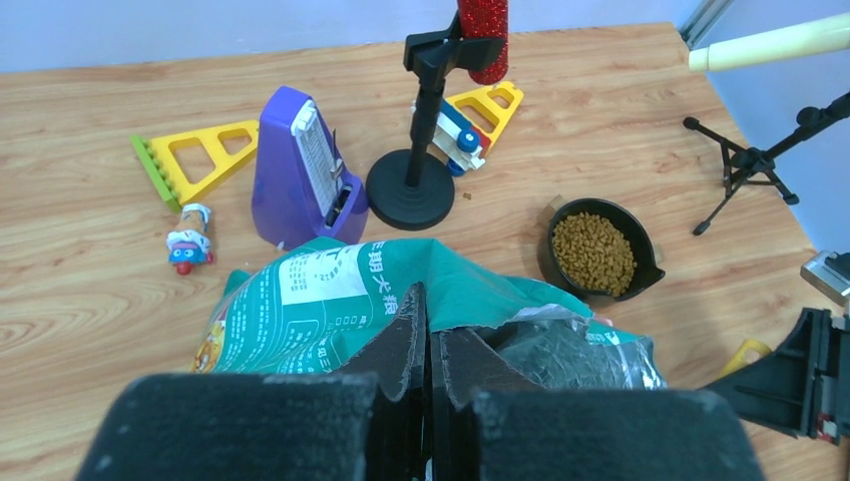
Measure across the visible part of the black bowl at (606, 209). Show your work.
Physical size ~ 13.2 cm
Edge pixels: (544, 275), (644, 230)
Size in the image = sqrt((644 - 544)**2 + (275 - 230)**2) = 110 px
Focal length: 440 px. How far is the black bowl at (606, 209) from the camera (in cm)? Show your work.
Depth = focal length * physical size / size in the image = 440 * 13.2 / 110 = 52.8 cm
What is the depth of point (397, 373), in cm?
7.8
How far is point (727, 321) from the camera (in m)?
0.54
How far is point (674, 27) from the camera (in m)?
0.75
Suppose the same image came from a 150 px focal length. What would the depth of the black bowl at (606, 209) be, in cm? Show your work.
Depth = focal length * physical size / size in the image = 150 * 13.2 / 110 = 18.0 cm
